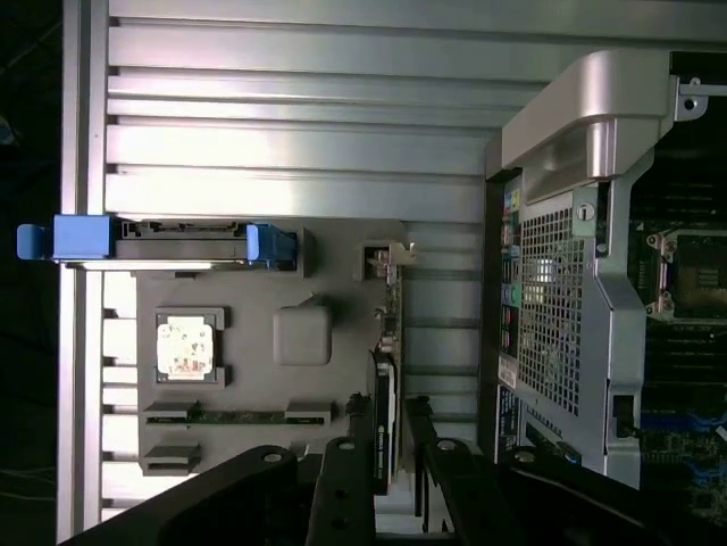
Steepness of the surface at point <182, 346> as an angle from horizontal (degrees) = 2
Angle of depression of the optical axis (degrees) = 90
